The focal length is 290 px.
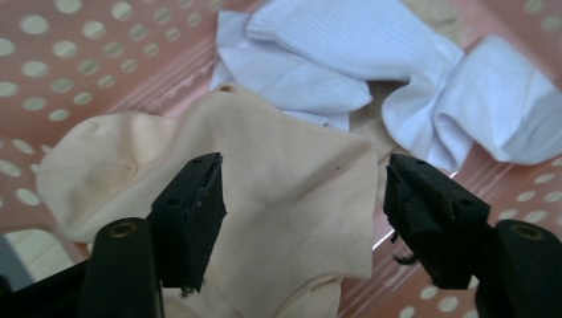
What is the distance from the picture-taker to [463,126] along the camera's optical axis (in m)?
0.15

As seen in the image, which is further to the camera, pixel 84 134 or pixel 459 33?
pixel 459 33

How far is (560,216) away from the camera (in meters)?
0.13

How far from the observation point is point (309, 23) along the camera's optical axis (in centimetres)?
16.2

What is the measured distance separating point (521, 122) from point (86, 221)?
0.24 meters

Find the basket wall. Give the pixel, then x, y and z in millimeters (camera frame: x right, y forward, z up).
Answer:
[72, 60], at (-97, 132, 46)

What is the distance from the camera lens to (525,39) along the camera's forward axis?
0.19 meters

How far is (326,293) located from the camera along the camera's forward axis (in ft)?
0.44

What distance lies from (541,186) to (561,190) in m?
0.01

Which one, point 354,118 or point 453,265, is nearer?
point 453,265

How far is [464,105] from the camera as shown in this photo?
0.516 ft

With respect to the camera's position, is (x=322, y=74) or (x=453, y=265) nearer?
(x=453, y=265)

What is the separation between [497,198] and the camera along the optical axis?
0.555 feet

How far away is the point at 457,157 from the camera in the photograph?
0.16 metres

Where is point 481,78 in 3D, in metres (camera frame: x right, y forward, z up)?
(0.120, 0.168, 0.047)

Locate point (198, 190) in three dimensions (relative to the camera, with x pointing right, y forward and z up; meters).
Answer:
(-0.023, 0.080, -0.009)

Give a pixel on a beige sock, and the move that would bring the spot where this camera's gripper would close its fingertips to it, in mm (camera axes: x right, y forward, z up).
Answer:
[279, 199], offset (-11, 22, -13)

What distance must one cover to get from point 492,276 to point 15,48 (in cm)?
17.3

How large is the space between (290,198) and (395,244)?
0.08m
